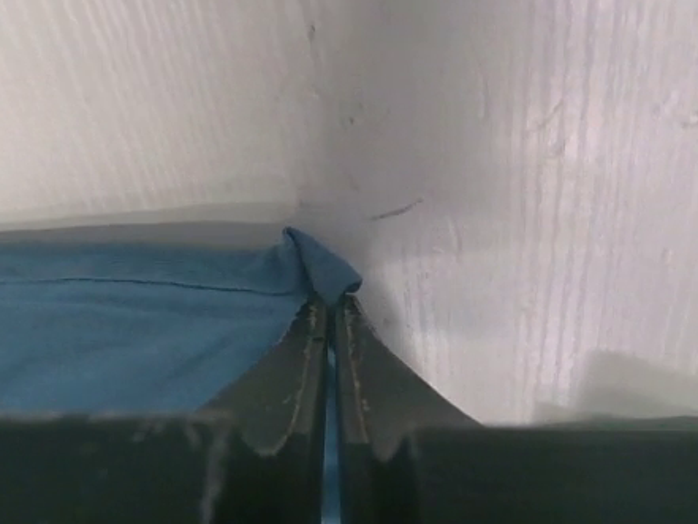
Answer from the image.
[request] Which object lies further away from the lens, the spot at (618, 355) or the spot at (65, 35)?
[reply] the spot at (618, 355)
[request] Find which of the spot at (181, 59) and the spot at (293, 282) lies farther from the camera.
[reply] The spot at (293, 282), by depth.
[request] Tell me how far it is between the spot at (65, 35) and the spot at (589, 231).
[reply] Looks like 130 millimeters.
[request] For this image, determine the depth of the spot at (589, 231).
[reply] Close to 148 millimeters.
[request] From this vantage point, how far off is the spot at (572, 57)?
[reply] 125 millimeters or so.
[request] please estimate depth for the spot at (550, 326)
[reply] Roughly 166 millimeters.
[request] Measure the spot at (181, 59) to the spot at (293, 282), straight line.
[reply] Best guess: 63 millimeters.
